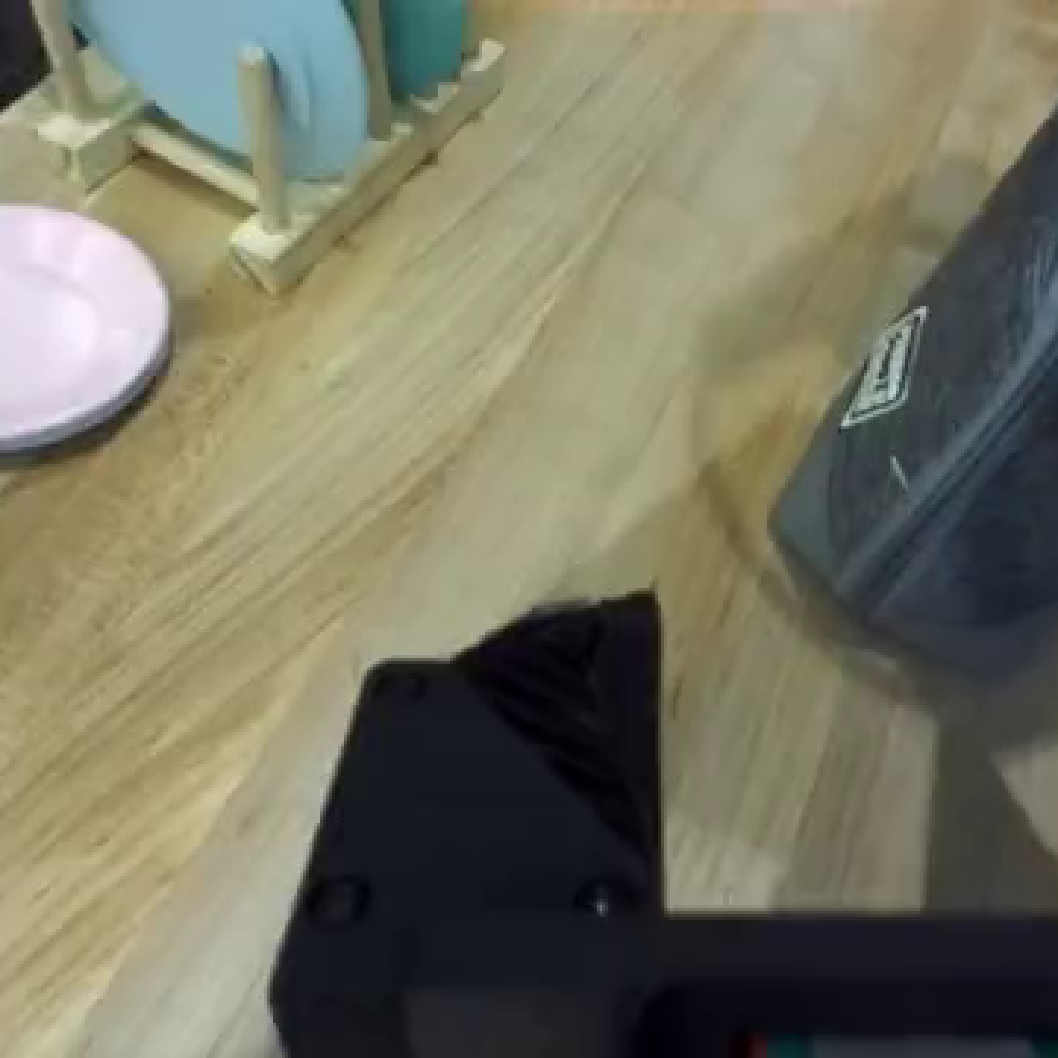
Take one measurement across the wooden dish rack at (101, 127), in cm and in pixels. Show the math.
Real size ~ 6.5 cm
Opposite edges: (268, 57), (268, 289)
Apparent size = 289 - 57 = 232 px
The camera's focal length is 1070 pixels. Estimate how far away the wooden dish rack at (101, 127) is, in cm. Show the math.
Distance from the camera = focal length * real size / apparent size = 1070 * 6.5 / 232 = 30.0 cm
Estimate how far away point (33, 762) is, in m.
0.234
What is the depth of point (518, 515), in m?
0.291
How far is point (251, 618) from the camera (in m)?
0.260
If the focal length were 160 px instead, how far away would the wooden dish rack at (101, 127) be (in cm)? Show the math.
Distance from the camera = focal length * real size / apparent size = 160 * 6.5 / 232 = 4.5 cm
